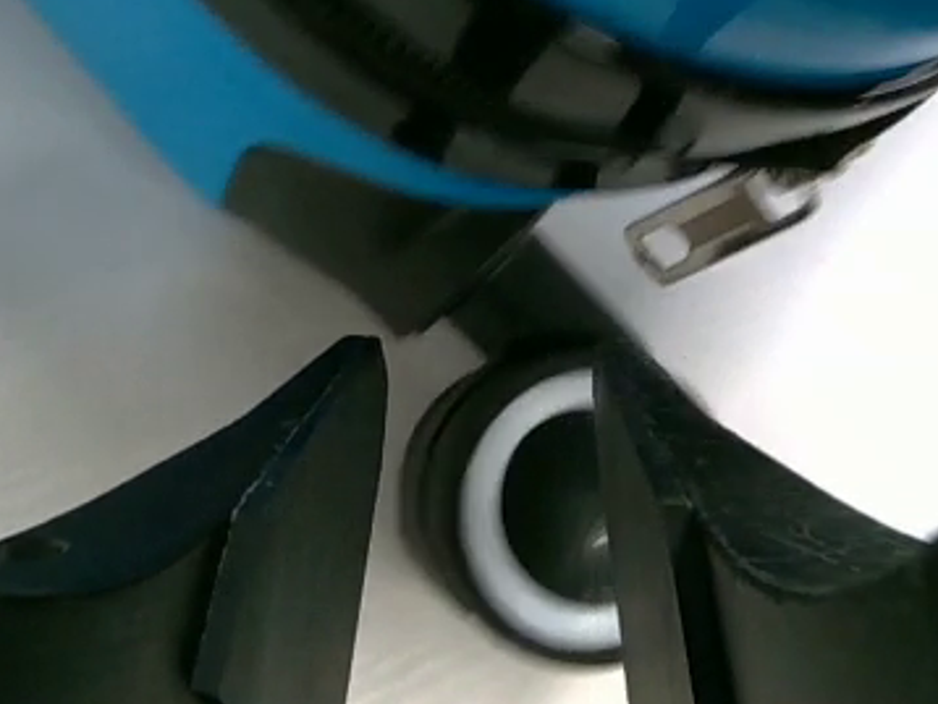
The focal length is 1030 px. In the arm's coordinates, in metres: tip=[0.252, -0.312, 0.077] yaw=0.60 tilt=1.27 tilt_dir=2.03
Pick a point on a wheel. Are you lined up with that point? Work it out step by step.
Wheel: at (504, 519)
Spot straight below the gripper: (359, 432)
Offset right in the picture ≈ 0.022 m
Offset up in the picture ≈ -0.019 m
Picture right, in the arm's axes = (cos(yaw), sin(yaw)) = (cos(0.60), sin(0.60)) = (0.825, 0.565)
Picture up, in the arm's axes = (-sin(yaw), cos(yaw)) = (-0.565, 0.825)
Move = offset right * picture right + offset up * picture up = 0.022 * (0.825, 0.565) + (-0.019) * (-0.565, 0.825) = (0.029, -0.003) m
Target = tip + move = (0.252, -0.312) + (0.029, -0.003) = (0.281, -0.315) m
Distance to move = sqrt(0.029^2 + (-0.003)^2) = 0.029 m
Lined up (within 0.02 m)? 0.029 >= 0.02, so no
